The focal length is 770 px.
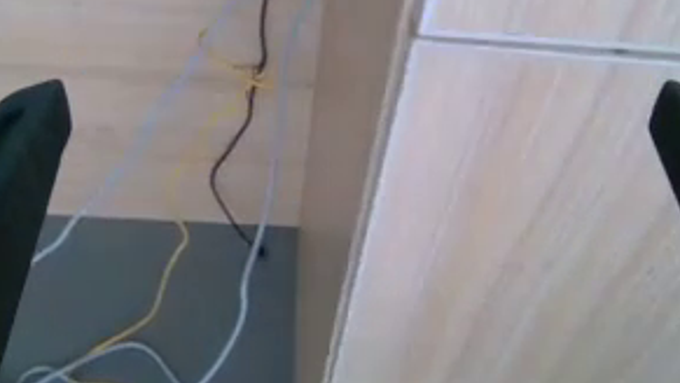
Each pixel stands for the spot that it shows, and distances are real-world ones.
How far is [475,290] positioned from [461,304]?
1.6cm

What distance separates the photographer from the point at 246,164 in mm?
1137

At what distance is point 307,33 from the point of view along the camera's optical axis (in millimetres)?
942

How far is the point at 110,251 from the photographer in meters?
1.19

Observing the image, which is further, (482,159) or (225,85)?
(225,85)

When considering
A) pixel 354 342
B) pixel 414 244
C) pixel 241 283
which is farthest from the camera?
pixel 241 283

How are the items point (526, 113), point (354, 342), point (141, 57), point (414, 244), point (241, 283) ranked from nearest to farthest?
1. point (526, 113)
2. point (414, 244)
3. point (354, 342)
4. point (141, 57)
5. point (241, 283)

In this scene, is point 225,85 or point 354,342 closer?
point 354,342

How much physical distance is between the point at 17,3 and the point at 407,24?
0.71m

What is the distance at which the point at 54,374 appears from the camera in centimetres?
107.4

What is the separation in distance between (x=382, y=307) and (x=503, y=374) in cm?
13.3

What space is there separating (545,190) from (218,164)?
74.7 centimetres

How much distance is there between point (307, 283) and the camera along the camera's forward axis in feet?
2.97

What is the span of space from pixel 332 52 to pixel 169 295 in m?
0.59

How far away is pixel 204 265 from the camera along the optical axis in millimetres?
1185

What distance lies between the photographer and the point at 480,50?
0.37m

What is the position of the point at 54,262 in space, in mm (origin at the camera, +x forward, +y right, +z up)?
(1169, -438, -111)

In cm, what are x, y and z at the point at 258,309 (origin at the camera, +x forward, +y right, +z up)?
(115.5, -12.6, -17.7)

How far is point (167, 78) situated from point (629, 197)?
2.261 ft

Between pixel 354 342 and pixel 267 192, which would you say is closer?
pixel 354 342

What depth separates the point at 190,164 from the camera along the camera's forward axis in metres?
1.14

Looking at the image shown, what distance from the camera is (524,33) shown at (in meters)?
0.36

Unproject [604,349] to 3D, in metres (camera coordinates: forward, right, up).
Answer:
(0.584, 0.191, -0.116)
